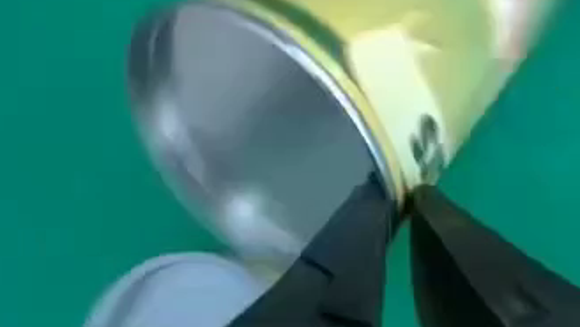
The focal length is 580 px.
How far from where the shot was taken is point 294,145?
0.13 meters

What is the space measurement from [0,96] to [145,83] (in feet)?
0.44

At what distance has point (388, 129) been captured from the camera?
0.10 metres

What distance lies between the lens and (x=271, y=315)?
63 millimetres

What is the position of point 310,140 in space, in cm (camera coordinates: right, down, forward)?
(0.5, -0.5, 13.2)

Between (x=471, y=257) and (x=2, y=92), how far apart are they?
212 millimetres

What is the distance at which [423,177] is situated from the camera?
108 millimetres

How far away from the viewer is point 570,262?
7.14 inches

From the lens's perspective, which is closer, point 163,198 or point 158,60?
point 158,60

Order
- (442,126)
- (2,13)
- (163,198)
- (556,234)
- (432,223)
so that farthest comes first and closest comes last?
(2,13)
(163,198)
(556,234)
(442,126)
(432,223)

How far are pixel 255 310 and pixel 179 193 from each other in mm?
77

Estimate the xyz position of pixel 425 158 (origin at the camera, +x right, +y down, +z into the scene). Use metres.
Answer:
(0.026, -0.001, 0.108)

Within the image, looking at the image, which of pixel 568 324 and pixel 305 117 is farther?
pixel 305 117

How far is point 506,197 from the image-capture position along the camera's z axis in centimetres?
18.8

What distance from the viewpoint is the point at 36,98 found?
23.0cm

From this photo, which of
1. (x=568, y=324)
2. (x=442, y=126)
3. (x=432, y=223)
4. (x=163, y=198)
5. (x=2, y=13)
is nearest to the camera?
(x=568, y=324)

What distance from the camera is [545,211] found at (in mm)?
185

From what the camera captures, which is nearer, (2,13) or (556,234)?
(556,234)

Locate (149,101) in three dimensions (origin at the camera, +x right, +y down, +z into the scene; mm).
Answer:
(-30, -14, 129)

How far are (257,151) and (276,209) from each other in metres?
0.01

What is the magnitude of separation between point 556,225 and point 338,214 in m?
0.12

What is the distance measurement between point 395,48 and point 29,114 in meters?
0.17

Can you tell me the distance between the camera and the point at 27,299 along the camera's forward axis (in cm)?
22.3
